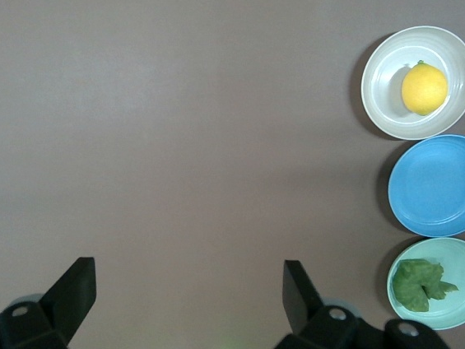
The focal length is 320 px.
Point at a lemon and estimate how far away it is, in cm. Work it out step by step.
Pixel: (423, 88)
Opposite edges: (413, 112), (436, 67)
Size in pixels = √((436 − 413)² + (112 − 67)²) = 51 px
Real size ≈ 8.0 cm
Distance from the camera = focal length × real size ÷ size in pixels = 320 × 8.0 ÷ 51 = 50.2 cm
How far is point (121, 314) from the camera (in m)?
0.69
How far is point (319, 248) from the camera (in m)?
0.64
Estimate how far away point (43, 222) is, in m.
0.66
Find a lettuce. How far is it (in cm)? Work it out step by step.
Pixel: (421, 284)
Opposite edges: (396, 299), (442, 265)
Size in pixels = √((442 − 396)² + (299 − 265)²) = 57 px
Real size ≈ 11.0 cm
Distance from the camera = focal length × real size ÷ size in pixels = 320 × 11.0 ÷ 57 = 61.8 cm
